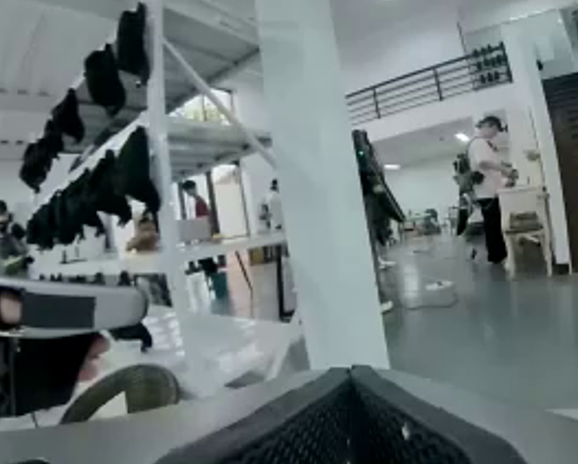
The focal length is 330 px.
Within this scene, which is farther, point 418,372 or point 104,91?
point 418,372

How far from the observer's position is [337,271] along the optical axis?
109.2cm

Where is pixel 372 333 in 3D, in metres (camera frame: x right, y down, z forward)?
(0.312, 0.392, 1.224)

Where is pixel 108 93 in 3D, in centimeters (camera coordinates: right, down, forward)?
(-61.8, -45.1, 102.4)

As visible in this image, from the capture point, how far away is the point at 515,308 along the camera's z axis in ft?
5.68

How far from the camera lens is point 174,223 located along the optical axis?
2.981ft

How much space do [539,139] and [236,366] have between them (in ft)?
8.68

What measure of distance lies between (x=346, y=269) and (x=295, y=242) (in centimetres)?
20.1

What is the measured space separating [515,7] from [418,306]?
730.7 cm

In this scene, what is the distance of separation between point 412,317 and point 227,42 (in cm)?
193.4

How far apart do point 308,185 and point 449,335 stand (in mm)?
1228

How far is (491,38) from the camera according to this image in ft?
19.17

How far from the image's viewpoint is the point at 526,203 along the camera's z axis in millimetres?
2437

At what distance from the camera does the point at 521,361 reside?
1.16 metres

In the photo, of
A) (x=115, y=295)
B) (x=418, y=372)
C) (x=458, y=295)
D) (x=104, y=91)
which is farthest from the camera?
(x=458, y=295)

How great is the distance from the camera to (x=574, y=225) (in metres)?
1.97

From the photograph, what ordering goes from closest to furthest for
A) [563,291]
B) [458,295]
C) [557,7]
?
[563,291], [458,295], [557,7]

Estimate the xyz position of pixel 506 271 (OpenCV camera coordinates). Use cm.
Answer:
(194.8, 38.8, 260.4)

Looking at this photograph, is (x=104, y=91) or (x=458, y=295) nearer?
(x=104, y=91)

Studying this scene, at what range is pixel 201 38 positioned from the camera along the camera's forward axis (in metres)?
1.19

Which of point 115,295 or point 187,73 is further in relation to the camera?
point 187,73

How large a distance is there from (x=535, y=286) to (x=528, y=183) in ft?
3.55

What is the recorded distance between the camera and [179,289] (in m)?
0.90
